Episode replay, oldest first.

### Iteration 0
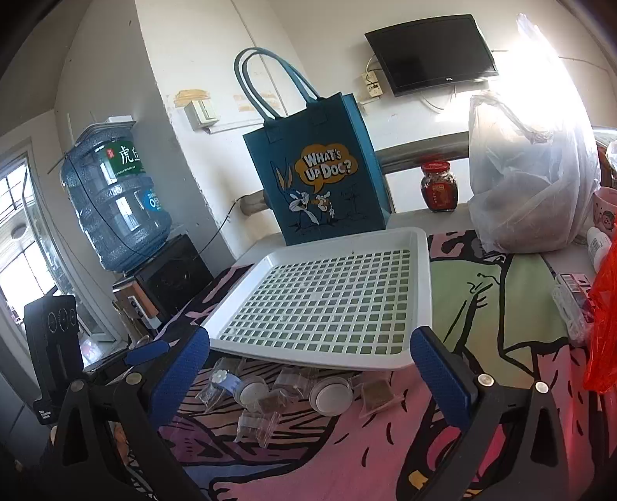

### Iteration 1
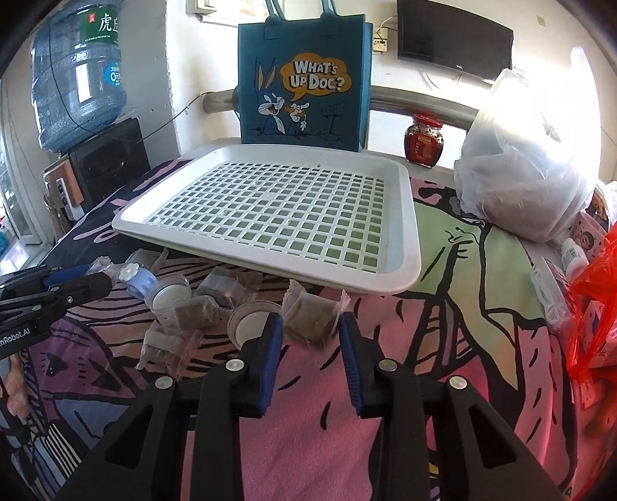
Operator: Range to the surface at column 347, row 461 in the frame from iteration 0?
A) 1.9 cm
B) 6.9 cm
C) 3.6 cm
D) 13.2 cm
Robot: D
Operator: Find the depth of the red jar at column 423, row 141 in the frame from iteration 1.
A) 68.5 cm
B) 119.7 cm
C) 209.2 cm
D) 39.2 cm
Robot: D

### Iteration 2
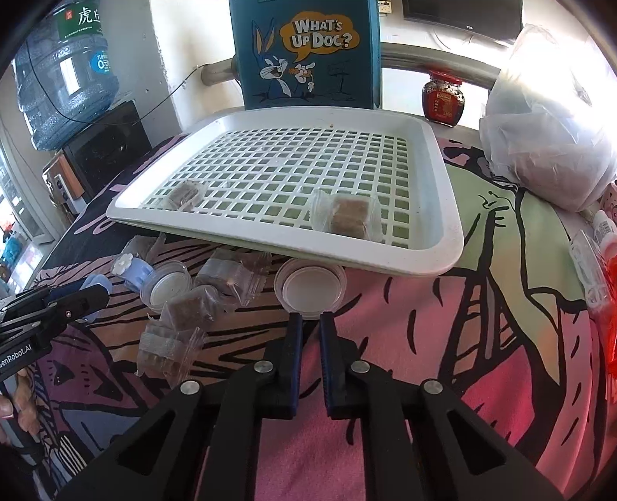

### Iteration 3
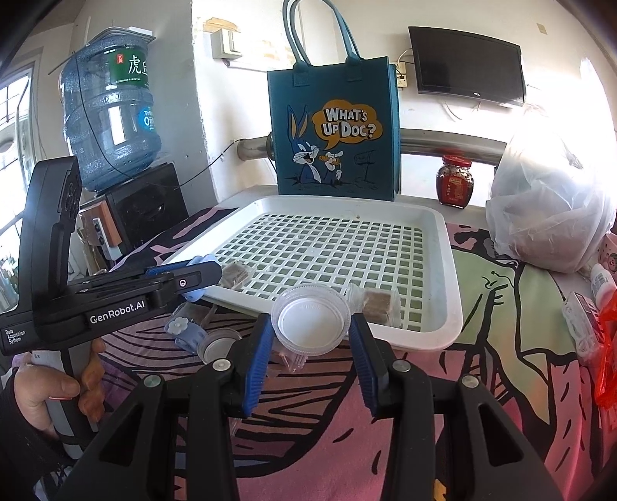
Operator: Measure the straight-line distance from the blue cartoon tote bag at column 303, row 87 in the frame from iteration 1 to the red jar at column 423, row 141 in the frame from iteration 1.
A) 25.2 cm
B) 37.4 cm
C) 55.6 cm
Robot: A
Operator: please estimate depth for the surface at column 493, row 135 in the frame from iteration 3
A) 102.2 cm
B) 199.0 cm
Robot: A

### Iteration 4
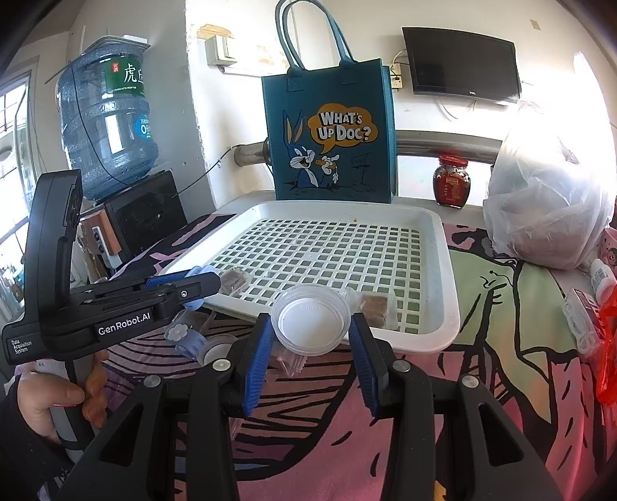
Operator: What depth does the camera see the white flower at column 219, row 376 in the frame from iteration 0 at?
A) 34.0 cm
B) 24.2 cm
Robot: B

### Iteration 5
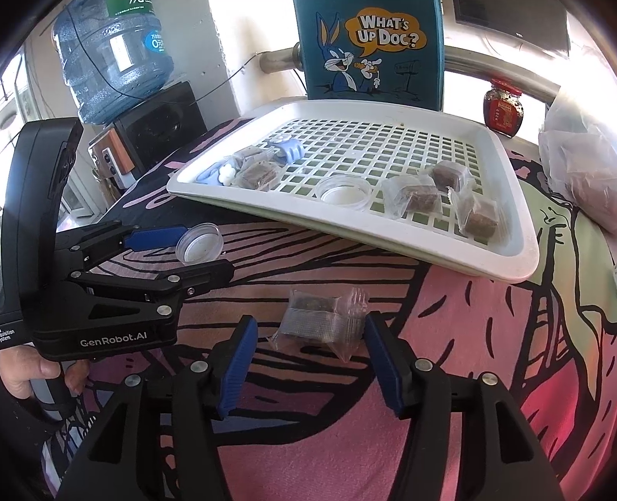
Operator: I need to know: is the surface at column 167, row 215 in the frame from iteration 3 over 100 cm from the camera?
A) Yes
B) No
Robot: B
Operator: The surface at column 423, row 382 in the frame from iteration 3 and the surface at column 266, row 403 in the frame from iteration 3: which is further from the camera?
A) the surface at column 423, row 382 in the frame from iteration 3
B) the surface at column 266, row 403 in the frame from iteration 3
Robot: B
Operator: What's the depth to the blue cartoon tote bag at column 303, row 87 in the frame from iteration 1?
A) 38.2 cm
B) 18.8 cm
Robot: A
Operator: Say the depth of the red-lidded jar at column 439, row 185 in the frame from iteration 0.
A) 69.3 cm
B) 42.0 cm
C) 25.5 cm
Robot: B
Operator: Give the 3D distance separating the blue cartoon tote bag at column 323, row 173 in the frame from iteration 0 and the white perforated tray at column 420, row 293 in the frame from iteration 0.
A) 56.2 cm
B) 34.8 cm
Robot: B
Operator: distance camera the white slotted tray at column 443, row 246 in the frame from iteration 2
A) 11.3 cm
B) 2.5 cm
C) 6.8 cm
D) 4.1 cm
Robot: A
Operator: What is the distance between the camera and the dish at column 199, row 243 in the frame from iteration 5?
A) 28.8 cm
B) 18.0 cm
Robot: B
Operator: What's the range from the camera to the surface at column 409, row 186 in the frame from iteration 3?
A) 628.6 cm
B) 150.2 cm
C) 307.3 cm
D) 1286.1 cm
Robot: B
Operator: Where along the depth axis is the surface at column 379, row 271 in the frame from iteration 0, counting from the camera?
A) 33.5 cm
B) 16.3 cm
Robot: A
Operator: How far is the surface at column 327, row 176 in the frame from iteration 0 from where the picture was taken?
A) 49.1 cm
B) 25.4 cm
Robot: A
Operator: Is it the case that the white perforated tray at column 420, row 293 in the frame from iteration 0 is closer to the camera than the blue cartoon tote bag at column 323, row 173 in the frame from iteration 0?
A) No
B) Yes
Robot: B
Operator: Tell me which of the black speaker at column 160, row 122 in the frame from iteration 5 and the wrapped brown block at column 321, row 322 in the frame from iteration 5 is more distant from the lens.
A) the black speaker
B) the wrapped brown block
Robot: A
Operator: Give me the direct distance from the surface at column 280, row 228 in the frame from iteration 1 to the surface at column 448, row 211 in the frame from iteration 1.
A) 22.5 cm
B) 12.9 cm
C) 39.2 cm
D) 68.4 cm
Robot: A
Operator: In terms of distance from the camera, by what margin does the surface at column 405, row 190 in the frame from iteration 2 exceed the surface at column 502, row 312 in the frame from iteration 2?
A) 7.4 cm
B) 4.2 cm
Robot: A
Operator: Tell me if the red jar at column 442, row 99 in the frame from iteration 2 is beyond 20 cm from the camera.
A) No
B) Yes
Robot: B
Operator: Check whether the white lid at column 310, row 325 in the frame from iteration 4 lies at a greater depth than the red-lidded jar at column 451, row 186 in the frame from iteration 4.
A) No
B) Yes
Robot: A
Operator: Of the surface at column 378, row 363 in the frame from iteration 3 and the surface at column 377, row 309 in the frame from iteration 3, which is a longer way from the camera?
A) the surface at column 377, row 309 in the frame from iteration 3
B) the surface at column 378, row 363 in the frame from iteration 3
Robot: A
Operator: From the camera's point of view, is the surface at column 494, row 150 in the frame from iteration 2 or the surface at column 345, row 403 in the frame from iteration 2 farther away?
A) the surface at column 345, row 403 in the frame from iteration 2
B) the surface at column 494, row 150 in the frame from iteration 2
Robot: B
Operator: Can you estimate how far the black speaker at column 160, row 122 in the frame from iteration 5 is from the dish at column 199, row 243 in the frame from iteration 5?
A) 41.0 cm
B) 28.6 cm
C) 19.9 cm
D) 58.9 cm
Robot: A
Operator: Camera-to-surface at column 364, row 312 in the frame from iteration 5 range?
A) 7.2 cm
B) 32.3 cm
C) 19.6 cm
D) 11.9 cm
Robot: D
